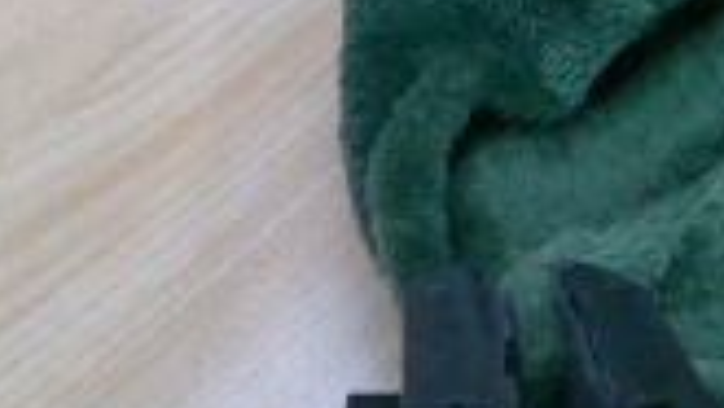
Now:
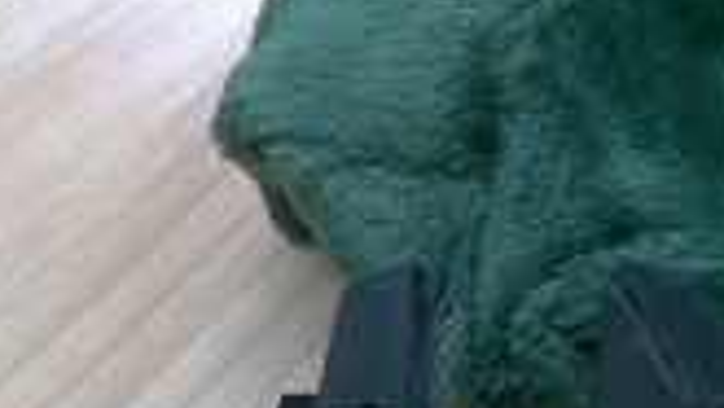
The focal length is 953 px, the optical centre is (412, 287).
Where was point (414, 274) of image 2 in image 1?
on the gripper
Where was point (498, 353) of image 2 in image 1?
moved
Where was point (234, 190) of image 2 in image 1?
out of view
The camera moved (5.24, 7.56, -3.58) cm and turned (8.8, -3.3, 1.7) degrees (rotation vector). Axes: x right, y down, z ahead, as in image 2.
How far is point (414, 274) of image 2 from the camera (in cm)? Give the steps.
Match in image 1: it moves with the camera, so can't triangulate
Depth: about 9.5 cm
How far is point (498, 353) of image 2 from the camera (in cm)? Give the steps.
Match in image 1: it moved, so can't triangulate
Depth: about 9.7 cm
